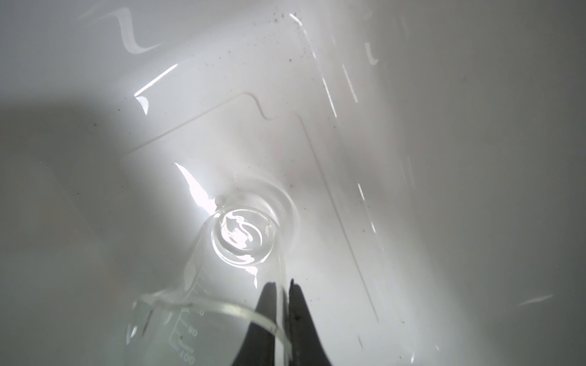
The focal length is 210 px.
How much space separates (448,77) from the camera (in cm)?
12.3

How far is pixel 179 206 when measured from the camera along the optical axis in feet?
0.46

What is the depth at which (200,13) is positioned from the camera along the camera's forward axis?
0.11m

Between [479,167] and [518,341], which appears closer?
[479,167]

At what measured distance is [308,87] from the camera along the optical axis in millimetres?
123

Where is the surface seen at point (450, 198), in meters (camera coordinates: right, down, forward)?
(0.118, 0.013, 0.143)

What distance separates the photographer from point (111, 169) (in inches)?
5.22

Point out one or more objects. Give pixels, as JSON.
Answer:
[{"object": "small clear glass beaker", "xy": [241, 234]}]

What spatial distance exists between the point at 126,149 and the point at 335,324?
0.20 meters

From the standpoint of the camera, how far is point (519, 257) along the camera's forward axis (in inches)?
6.17

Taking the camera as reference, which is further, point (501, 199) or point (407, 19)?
point (501, 199)

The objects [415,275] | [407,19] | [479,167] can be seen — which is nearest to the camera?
[407,19]

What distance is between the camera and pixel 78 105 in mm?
122

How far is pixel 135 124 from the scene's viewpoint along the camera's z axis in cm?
12.6

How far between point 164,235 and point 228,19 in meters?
0.14

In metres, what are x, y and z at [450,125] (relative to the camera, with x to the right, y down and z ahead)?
(0.107, -0.032, 0.130)

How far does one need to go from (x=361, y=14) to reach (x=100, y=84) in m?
0.15

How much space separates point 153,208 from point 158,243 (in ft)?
0.08
